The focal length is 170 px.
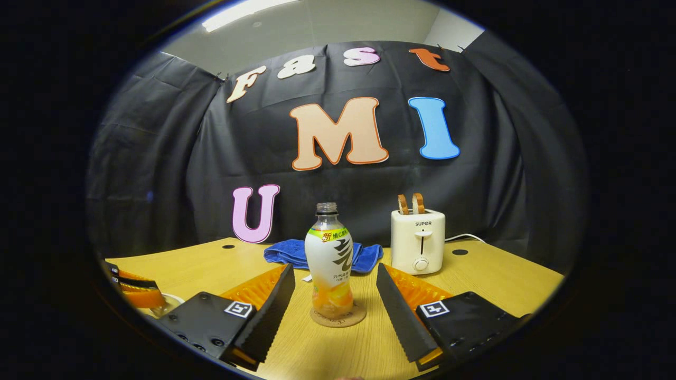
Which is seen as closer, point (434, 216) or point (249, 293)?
point (249, 293)

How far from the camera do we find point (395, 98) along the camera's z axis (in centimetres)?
66.9

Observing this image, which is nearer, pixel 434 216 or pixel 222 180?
pixel 434 216

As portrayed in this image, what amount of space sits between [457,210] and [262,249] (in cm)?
88.9

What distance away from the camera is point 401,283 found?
108 millimetres

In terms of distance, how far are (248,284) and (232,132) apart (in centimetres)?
114.4

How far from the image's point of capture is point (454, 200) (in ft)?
2.109

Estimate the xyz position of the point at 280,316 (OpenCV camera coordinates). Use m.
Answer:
(-0.041, 0.098, 0.084)

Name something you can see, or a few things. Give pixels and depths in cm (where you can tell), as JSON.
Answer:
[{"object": "water bottle", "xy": [329, 262]}, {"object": "white toaster", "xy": [418, 240], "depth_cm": 34.2}]

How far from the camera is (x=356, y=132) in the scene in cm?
69.5

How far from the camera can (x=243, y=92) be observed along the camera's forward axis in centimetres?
87.0

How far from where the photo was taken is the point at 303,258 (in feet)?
1.577

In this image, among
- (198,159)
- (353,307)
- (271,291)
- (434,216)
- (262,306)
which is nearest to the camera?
(262,306)

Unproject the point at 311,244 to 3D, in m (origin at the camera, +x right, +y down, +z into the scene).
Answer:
(-0.035, 0.075, 0.214)

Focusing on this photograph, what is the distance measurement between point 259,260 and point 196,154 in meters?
0.975

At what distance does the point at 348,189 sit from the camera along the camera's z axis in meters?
0.724

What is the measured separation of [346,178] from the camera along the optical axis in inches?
28.38

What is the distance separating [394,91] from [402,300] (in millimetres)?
916
